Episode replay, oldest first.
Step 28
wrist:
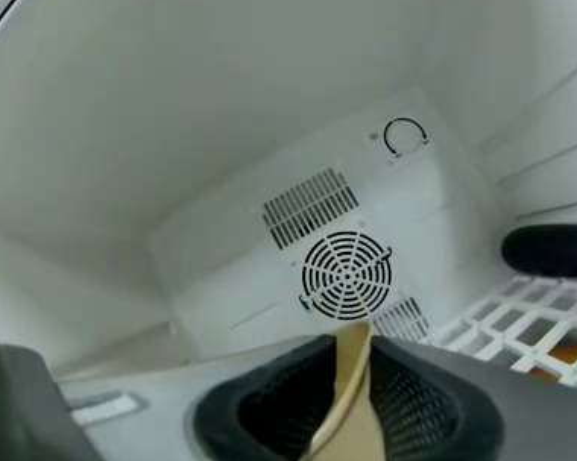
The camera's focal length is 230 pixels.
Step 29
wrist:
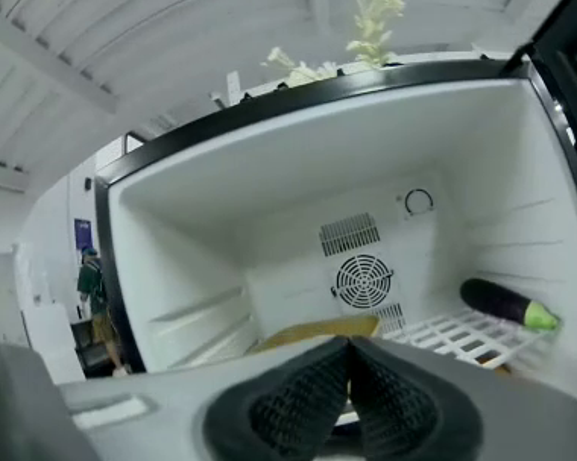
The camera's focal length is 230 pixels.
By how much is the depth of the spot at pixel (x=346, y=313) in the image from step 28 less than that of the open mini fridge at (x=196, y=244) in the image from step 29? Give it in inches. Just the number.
2.9

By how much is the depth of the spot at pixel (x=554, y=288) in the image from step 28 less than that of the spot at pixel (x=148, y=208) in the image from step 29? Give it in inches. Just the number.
4.5

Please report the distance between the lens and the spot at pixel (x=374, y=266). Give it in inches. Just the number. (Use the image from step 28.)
7.7

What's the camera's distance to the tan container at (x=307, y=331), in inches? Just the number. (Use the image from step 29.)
12.1

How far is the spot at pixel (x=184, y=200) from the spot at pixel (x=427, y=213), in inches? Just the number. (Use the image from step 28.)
9.4

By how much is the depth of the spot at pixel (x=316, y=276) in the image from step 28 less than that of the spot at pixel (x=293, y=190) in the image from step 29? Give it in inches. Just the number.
2.7

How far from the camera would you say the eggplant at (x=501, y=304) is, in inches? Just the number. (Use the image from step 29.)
7.3

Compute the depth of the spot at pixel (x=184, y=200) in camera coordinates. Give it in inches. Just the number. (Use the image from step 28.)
9.0

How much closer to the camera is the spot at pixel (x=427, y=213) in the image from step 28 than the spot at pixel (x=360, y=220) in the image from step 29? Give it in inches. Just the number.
5.7

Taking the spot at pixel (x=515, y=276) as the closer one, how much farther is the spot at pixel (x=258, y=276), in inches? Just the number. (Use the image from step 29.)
7.1

